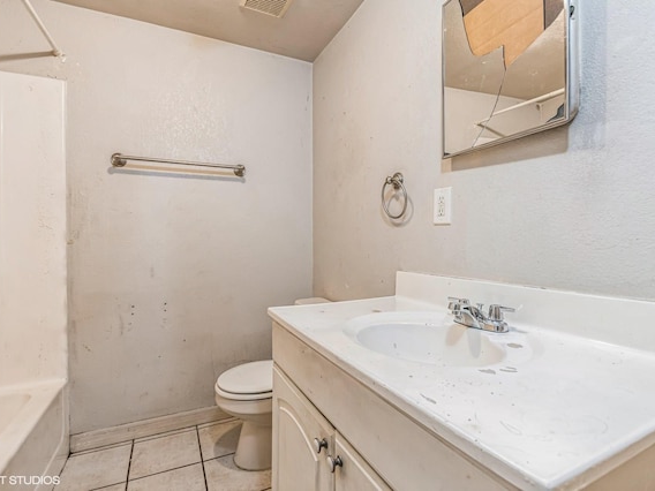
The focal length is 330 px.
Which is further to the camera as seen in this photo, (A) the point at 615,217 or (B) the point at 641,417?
(A) the point at 615,217

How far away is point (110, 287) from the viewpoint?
1.71m

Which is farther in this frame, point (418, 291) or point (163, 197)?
point (163, 197)

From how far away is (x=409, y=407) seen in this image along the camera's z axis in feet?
1.51

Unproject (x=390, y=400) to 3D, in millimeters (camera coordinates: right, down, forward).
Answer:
(97, 237, 500)

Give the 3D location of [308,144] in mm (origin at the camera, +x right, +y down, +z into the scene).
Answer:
(-121, -657, 2139)

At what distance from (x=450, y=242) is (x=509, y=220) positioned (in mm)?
223

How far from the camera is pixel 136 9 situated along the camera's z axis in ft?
5.44

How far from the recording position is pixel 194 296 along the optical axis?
1.87 metres

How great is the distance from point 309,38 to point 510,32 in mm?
1296

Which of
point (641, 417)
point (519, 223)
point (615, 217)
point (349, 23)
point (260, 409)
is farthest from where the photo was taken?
point (349, 23)

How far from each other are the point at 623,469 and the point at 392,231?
1.07 meters

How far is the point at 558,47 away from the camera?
2.53 feet

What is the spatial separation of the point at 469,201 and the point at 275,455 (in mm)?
1011

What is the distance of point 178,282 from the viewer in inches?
72.4

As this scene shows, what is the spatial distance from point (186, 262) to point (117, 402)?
2.59ft

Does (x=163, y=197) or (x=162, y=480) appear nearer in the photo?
(x=162, y=480)

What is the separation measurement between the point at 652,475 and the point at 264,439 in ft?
4.69

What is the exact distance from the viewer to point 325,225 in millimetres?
1976

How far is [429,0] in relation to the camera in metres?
1.19

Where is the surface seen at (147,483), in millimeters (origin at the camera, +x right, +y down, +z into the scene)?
(-761, 1006, 1403)

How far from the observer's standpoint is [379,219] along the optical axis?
1.48 m

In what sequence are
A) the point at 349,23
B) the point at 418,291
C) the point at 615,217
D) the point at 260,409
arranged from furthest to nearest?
the point at 349,23
the point at 260,409
the point at 418,291
the point at 615,217
